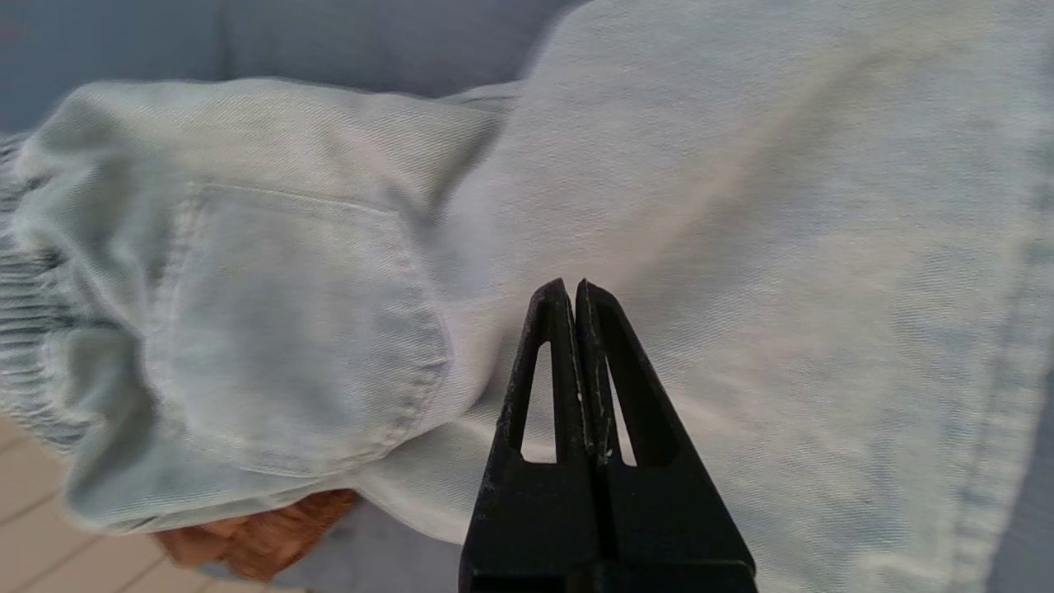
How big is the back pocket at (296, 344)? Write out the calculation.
Physical size: about 12.4 cm
Endpoints: (280, 473), (316, 198)
Size in pixels = sqrt((316 - 280)^2 + (473 - 198)^2) = 277 px
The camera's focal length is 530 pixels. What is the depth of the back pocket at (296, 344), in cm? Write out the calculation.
Distance from the camera = focal length * physical size / size in pixels = 530 * 12.4 / 277 = 23.7 cm
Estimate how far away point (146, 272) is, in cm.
25.4
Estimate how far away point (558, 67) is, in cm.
18.7
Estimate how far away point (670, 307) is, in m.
0.206
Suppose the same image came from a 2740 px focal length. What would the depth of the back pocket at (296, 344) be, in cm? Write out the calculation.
Distance from the camera = focal length * physical size / size in pixels = 2740 * 12.4 / 277 = 122.7 cm
